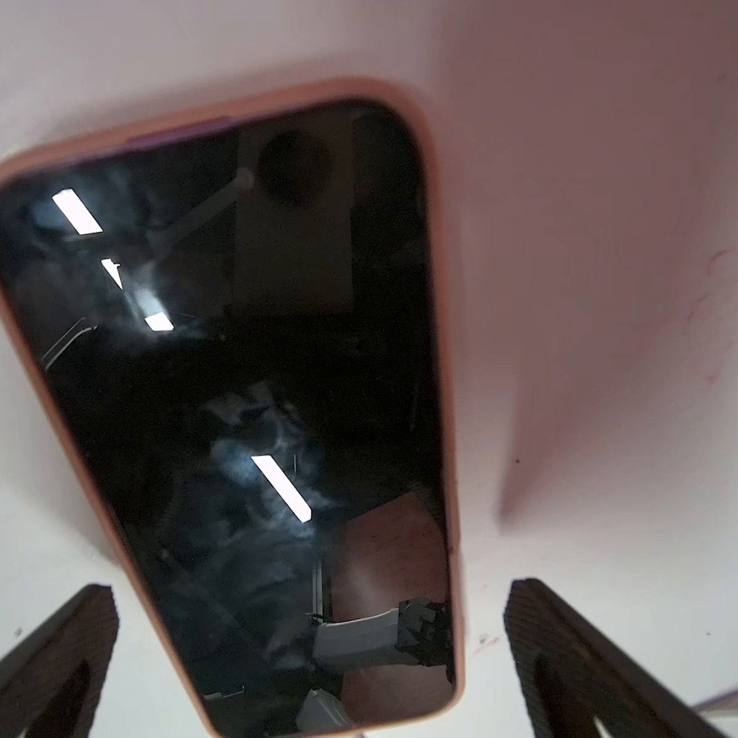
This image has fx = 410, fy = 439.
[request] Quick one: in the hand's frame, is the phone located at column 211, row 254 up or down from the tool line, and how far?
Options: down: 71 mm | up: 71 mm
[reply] up: 71 mm
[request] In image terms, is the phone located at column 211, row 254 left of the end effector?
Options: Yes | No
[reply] Yes
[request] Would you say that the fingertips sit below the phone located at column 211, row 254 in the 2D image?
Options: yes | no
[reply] yes
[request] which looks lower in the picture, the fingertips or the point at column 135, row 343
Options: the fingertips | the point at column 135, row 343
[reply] the fingertips
